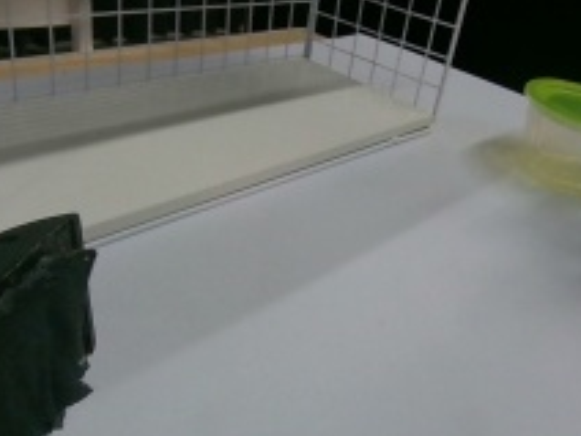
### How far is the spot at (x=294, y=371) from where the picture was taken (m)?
Somewhere near 0.252m.

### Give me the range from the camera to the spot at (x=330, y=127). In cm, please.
About 45.0cm.

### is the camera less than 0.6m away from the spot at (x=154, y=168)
Yes.

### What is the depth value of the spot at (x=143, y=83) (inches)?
About 18.4in.

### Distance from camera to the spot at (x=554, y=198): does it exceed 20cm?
Yes.

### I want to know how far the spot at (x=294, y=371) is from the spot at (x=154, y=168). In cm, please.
I'd say 16.2cm.

